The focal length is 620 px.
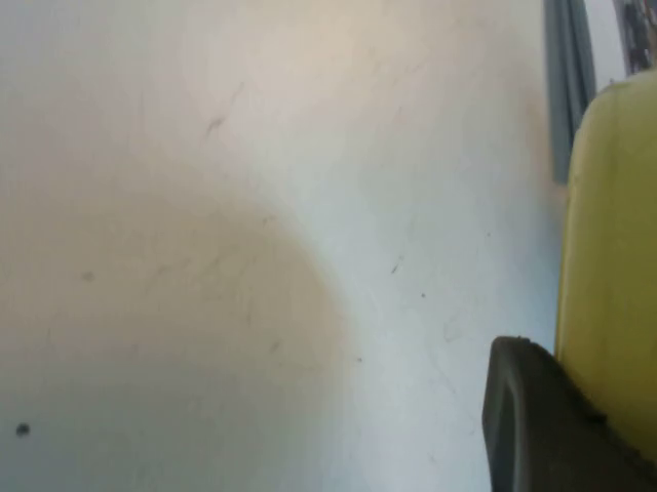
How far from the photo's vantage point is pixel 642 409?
89mm

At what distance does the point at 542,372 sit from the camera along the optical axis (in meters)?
0.102

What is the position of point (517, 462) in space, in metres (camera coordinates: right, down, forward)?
(0.024, 0.027, 0.082)

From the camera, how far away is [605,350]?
9.2 centimetres

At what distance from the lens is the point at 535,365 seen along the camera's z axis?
10.7cm

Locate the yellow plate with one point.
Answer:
(611, 257)

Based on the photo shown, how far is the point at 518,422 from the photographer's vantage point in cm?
8.9

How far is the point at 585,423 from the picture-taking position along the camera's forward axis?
8.8 centimetres

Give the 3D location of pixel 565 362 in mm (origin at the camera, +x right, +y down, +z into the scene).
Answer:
(37, 17, 99)

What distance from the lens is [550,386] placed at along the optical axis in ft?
0.321

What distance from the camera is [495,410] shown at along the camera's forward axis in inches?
4.35

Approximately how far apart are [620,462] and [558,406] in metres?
0.014
